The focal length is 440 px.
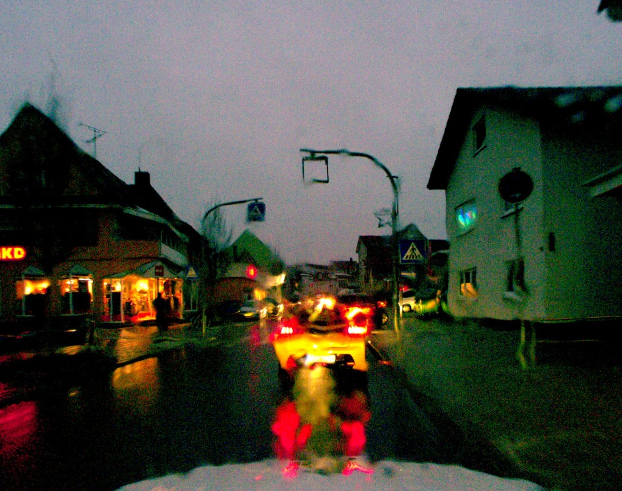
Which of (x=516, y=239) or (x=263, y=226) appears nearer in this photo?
(x=516, y=239)

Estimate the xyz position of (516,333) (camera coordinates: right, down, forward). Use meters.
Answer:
(6.36, 2.71, 13.21)

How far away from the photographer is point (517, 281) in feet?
45.9

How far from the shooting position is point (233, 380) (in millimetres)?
8004

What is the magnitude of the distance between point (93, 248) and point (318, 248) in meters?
21.9

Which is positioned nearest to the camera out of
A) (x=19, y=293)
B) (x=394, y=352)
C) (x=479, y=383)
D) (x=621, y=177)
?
(x=479, y=383)

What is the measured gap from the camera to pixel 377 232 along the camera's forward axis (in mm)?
13624

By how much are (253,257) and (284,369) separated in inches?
2771

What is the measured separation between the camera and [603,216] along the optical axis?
12.4 meters

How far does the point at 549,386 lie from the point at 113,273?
81.0 ft

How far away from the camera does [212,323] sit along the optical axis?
23214 millimetres

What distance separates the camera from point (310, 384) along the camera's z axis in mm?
7410

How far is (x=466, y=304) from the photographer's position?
59.4 feet

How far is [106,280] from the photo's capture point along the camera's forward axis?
85.5 feet

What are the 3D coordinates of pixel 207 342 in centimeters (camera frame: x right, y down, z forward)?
(-469, 441, 1966)

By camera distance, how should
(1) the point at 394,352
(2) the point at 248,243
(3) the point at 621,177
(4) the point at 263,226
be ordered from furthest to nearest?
(2) the point at 248,243, (4) the point at 263,226, (1) the point at 394,352, (3) the point at 621,177

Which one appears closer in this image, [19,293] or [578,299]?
[578,299]

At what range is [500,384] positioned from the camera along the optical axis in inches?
268

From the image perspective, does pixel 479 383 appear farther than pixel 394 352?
No

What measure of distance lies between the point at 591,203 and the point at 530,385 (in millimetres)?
8089

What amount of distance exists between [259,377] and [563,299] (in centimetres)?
903

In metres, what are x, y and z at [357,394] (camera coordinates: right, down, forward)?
(0.81, 2.54, 7.33)

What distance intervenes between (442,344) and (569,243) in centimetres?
451
